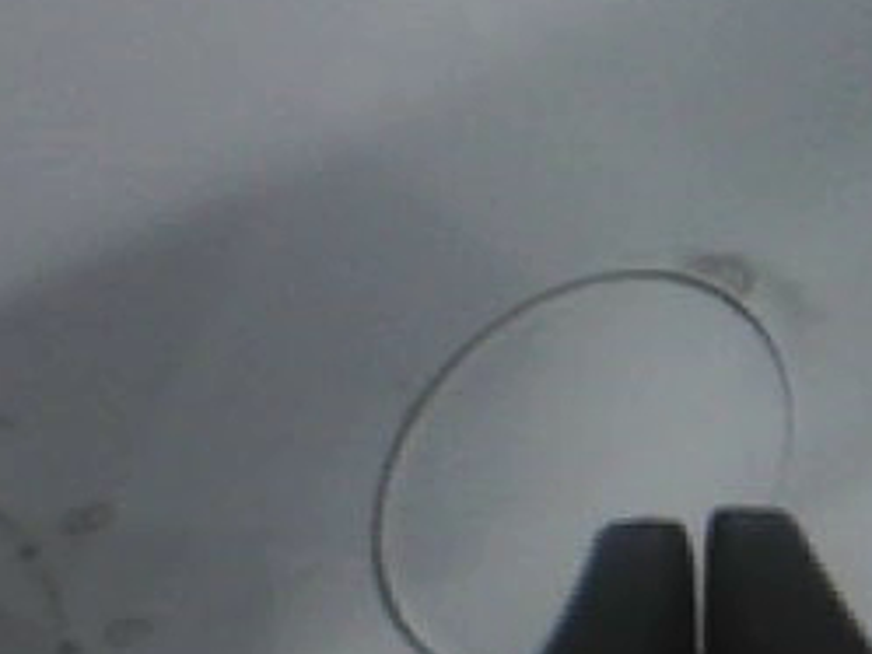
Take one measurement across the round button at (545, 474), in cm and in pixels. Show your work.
Real span ≈ 3.2 cm
Opposite edges: (380, 590), (762, 323)
Apparent span = √((762 - 380)² + (590 - 323)²) = 466 px
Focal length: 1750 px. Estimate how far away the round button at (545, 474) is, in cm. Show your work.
Distance from the camera = focal length · real span / apparent span = 1750 · 3.2 / 466 = 12.0 cm
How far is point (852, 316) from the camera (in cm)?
13.0
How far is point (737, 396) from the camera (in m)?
0.13
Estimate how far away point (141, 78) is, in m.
0.10
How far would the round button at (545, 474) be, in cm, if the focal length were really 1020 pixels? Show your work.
Distance from the camera = focal length · real span / apparent span = 1020 · 3.2 / 466 = 7.0 cm
